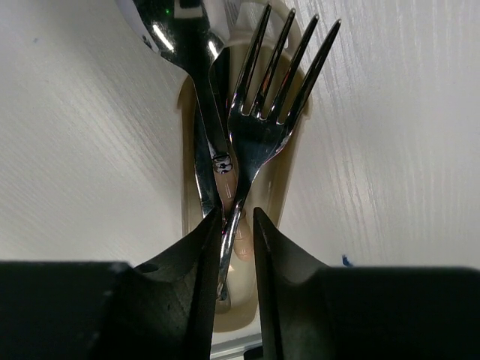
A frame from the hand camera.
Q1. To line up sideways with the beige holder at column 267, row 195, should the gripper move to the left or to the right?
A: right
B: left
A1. A

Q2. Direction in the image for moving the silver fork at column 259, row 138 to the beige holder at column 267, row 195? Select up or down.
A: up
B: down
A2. B

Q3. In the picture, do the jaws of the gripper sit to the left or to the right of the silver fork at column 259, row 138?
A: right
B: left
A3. B

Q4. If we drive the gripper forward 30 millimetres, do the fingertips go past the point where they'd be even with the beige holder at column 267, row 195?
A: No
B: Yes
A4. B

